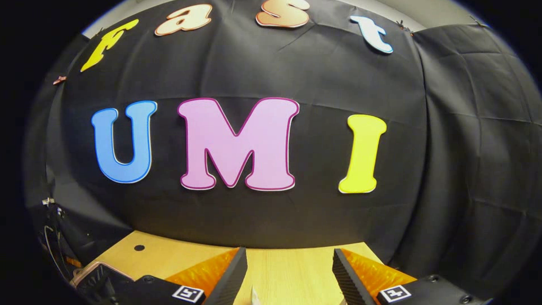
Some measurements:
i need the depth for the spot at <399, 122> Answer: That's 56.0cm.
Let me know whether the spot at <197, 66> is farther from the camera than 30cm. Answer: Yes
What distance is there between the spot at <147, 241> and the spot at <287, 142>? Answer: About 73.9cm, straight-line.
